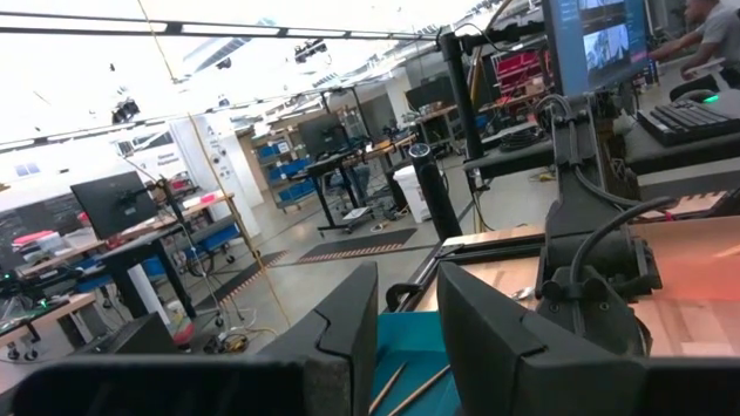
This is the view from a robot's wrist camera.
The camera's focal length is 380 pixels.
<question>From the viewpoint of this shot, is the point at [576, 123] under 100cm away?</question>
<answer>yes</answer>
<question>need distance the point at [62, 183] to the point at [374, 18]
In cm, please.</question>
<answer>Approximately 466cm.</answer>
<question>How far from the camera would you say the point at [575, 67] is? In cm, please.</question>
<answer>Around 91cm.</answer>
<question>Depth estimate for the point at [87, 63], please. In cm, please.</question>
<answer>Maybe 436cm.</answer>
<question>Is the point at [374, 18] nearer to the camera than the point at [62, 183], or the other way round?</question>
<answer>The closer one is the point at [62, 183].</answer>
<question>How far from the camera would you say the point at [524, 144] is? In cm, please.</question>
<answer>Roughly 113cm from the viewpoint.</answer>
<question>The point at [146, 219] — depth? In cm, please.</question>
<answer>313cm or so.</answer>
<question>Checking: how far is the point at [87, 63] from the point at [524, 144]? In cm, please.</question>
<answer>I'd say 513cm.</answer>
